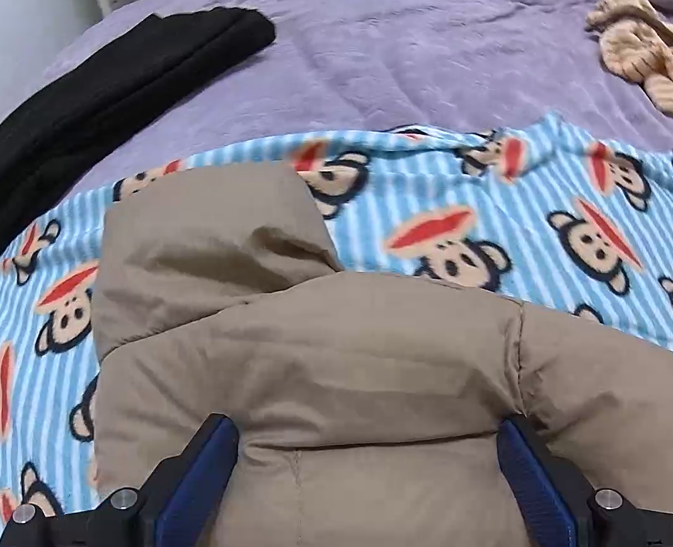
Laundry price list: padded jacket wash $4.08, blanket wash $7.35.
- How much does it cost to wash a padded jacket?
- $4.08
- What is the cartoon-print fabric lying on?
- It is lying on a purple bed cover.
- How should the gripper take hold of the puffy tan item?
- Pinch a fold of fabric gently
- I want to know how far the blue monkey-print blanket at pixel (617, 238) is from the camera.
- The scene depth at the blue monkey-print blanket at pixel (617, 238) is 24.9cm.
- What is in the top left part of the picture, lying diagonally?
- A folded black cloth item
